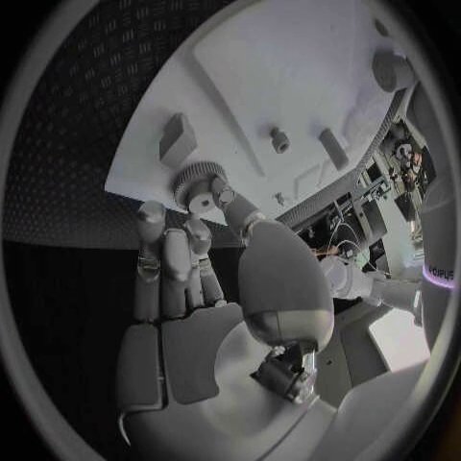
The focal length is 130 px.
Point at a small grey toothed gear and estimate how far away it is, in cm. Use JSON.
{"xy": [199, 172], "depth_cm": 10.9}
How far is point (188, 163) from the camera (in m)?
0.108
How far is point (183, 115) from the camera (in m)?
0.069
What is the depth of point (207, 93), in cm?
6.5
